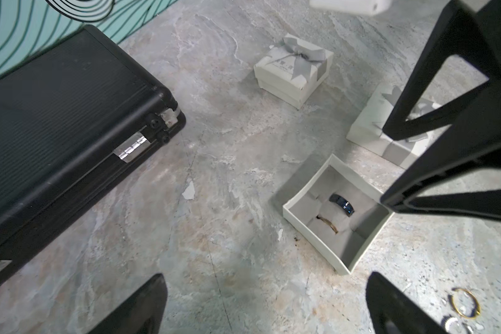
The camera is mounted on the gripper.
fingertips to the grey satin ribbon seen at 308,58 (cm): 24
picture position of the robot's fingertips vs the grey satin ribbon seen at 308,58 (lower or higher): lower
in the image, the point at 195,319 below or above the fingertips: below
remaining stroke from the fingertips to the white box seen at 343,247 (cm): 7
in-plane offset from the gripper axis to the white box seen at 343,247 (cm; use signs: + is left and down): -7, 6
